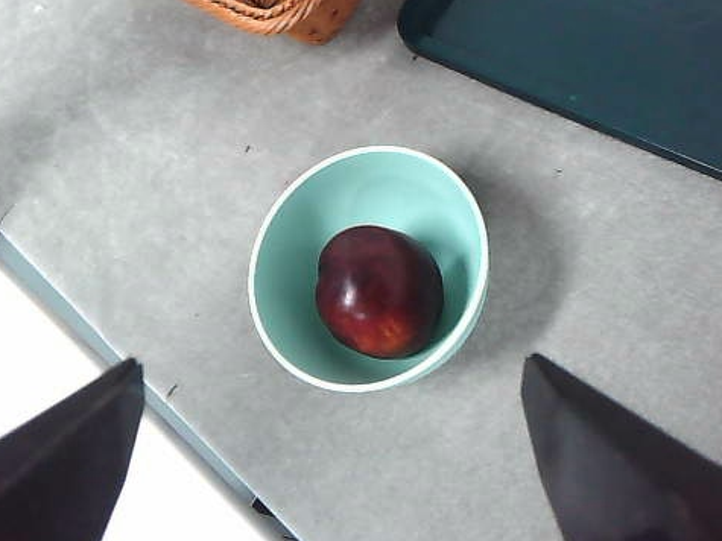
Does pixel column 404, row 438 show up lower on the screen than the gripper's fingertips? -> yes
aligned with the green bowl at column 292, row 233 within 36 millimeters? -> no
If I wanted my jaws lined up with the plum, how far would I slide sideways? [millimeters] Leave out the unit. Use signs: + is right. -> +21
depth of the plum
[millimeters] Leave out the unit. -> 309
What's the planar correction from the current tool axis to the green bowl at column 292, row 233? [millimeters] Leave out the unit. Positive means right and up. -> -22, -68
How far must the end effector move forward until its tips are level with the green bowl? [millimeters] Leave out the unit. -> 228
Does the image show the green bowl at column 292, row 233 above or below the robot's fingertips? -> above
